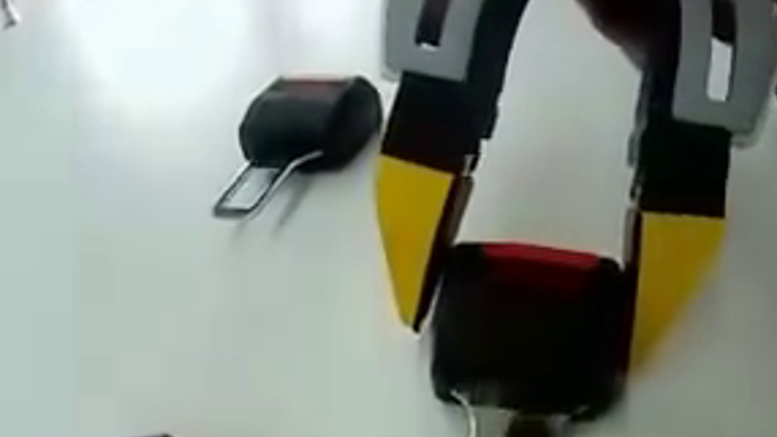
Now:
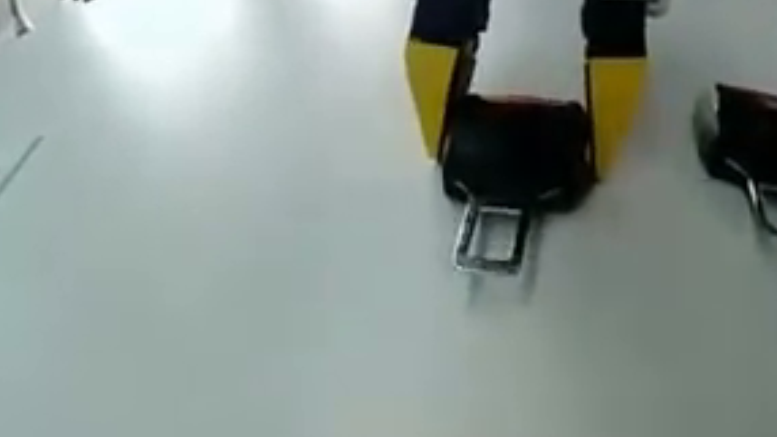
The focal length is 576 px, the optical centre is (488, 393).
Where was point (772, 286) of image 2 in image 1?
hidden
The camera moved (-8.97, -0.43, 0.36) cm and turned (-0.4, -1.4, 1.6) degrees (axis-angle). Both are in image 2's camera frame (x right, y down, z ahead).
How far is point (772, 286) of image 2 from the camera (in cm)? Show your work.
Match in image 1: hidden, so can't triangulate
Depth ≈ 17.7 cm
